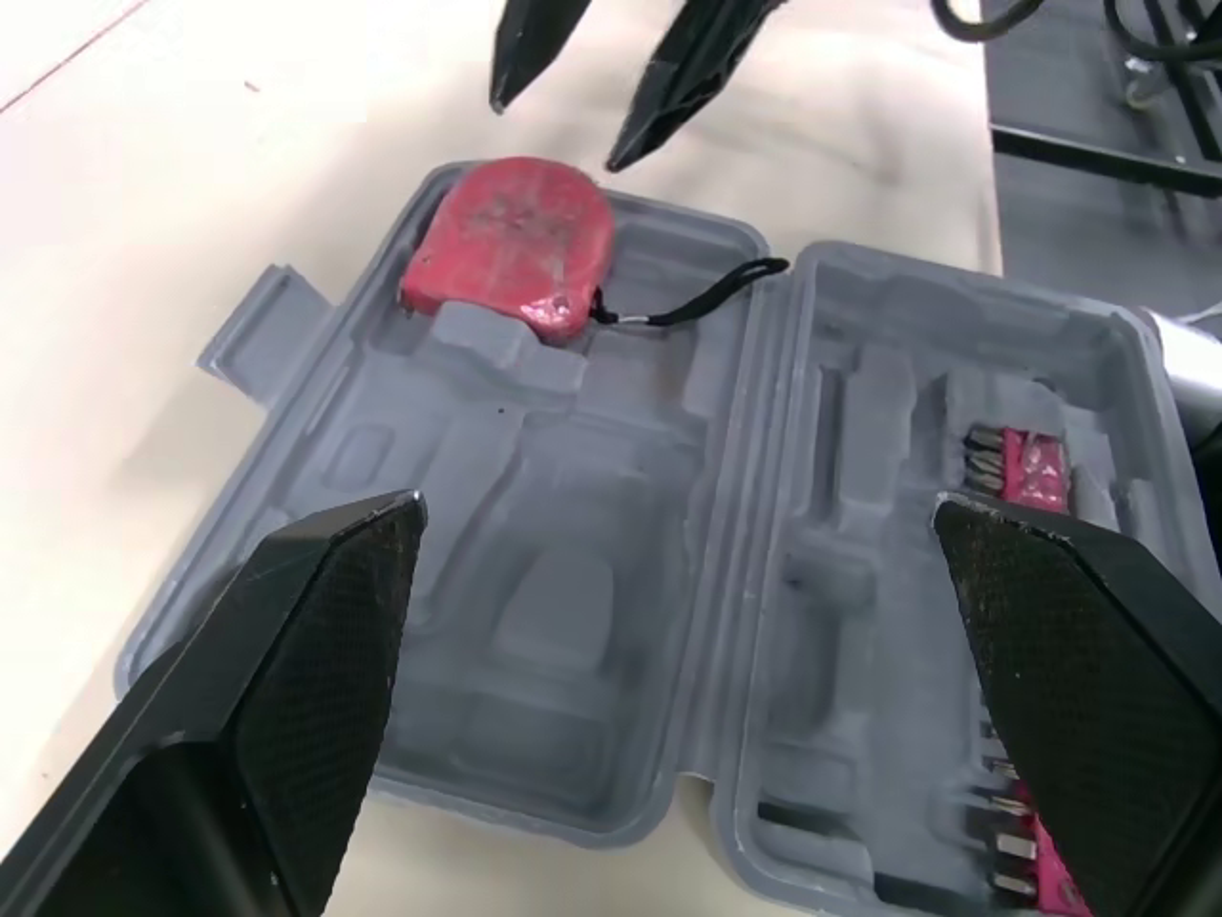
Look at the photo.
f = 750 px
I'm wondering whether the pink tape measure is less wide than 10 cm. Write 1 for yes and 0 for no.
1
